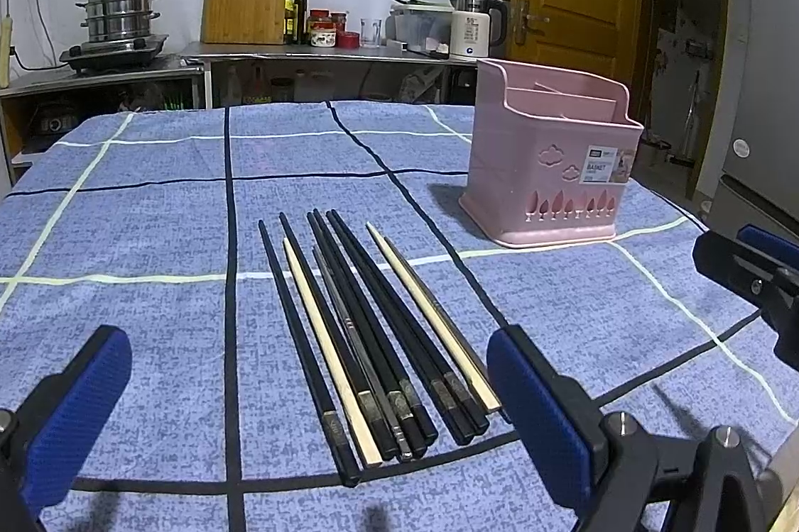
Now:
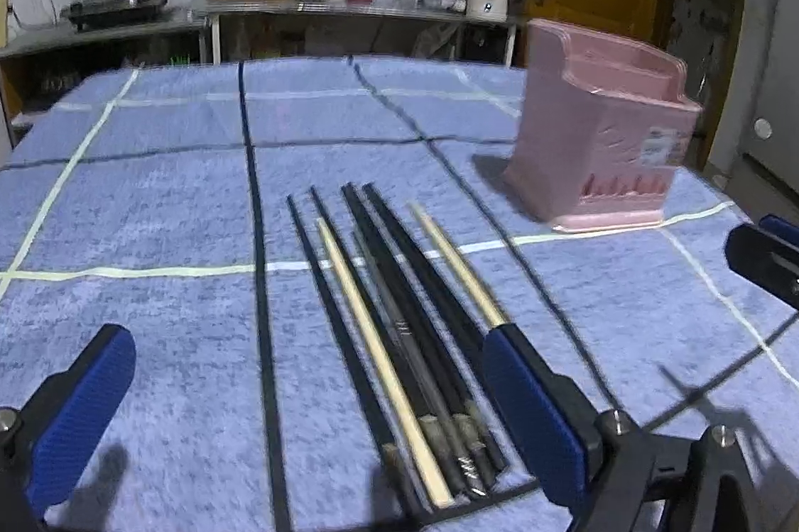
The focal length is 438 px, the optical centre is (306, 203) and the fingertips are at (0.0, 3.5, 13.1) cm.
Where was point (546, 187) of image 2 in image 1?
[495, 208]
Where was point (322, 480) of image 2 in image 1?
[270, 439]
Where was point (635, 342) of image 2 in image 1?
[573, 337]
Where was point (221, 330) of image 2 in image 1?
[194, 323]
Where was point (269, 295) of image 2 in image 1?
[237, 298]
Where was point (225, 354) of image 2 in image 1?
[196, 341]
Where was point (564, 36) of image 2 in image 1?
[504, 68]
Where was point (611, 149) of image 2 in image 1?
[552, 168]
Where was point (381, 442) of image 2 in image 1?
[322, 411]
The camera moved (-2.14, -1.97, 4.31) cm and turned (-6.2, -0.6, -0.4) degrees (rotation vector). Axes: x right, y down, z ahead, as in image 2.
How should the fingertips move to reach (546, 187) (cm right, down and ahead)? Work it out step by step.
In image 1: (495, 208)
Lens distortion: too large to triangulate
Estimated depth ≈ 29.5 cm
Right of the camera ≈ 18.1 cm
Down from the camera ≈ -1.2 cm
From the fingertips = (right, down, depth) - fingertips = (18.1, -1.2, 29.5) - (0.0, 3.5, 13.1) = (18.1, -4.7, 16.4) cm
Would closing now pinch that exact spot? no
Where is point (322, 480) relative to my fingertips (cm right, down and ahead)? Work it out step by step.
In image 1: (270, 439)
Lens distortion: too large to triangulate
Estimated depth ≈ 14.4 cm
Right of the camera ≈ 0.6 cm
Down from the camera ≈ 10.7 cm
From the fingertips = (right, down, depth) - fingertips = (0.6, 10.7, 14.4) - (0.0, 3.5, 13.1) = (0.6, 7.2, 1.3) cm
Would closing now pinch that exact spot? no
